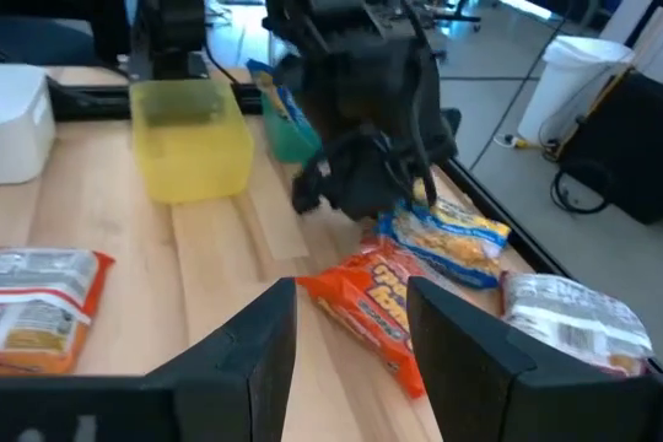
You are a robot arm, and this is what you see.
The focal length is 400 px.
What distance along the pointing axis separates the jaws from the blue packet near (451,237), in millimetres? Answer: 308 mm ahead.
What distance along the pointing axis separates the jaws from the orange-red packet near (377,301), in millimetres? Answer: 203 mm ahead.
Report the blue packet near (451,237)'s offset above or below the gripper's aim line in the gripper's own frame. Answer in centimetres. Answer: Go 11.3 cm down.
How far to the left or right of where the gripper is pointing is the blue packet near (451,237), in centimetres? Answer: Maybe 13.4 cm right.
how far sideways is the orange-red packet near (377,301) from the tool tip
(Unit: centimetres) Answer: About 3.9 cm right, I think.
